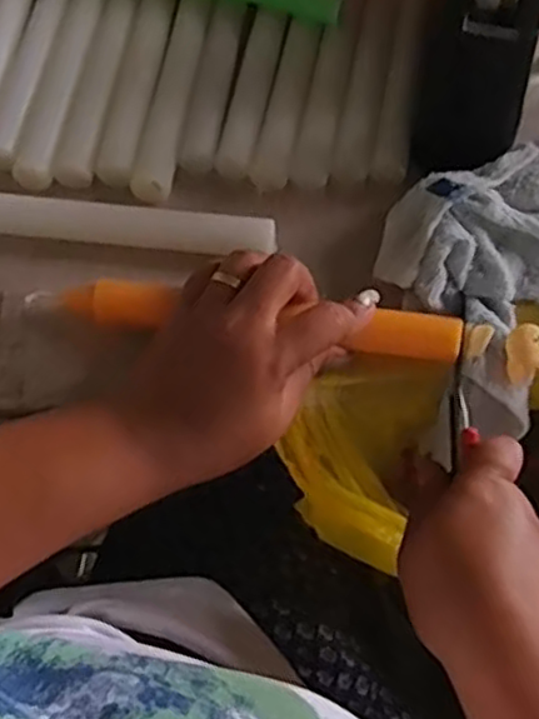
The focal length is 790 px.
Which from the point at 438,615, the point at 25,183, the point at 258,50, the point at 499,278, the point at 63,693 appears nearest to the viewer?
the point at 63,693

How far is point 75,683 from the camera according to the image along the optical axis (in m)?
0.25

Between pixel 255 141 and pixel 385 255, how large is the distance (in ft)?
0.35

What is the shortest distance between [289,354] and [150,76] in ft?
0.76

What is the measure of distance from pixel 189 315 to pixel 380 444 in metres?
0.14

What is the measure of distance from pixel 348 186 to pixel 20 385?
0.21 metres

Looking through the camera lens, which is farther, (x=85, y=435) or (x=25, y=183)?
(x=25, y=183)

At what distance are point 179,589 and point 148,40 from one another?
337mm

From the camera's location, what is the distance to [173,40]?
1.646 feet

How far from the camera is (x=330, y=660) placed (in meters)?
0.45

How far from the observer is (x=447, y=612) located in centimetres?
32.8

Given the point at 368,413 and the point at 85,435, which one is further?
the point at 368,413

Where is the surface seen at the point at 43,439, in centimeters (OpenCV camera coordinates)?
(-9.9, 3.5, 35.2)

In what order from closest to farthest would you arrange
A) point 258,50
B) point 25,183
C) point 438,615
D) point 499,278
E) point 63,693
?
1. point 63,693
2. point 438,615
3. point 499,278
4. point 25,183
5. point 258,50

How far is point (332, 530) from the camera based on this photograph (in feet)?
1.44

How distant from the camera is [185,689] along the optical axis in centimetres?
25.0

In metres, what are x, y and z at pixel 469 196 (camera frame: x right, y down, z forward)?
(0.105, -0.086, 0.409)

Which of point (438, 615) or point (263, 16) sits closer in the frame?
point (438, 615)

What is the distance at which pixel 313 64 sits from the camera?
50.0 cm

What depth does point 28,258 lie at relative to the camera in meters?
0.44

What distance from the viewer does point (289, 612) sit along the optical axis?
45.7 centimetres

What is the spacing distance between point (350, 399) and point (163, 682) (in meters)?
0.20

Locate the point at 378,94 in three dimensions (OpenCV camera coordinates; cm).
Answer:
(6.7, -16.4, 48.1)
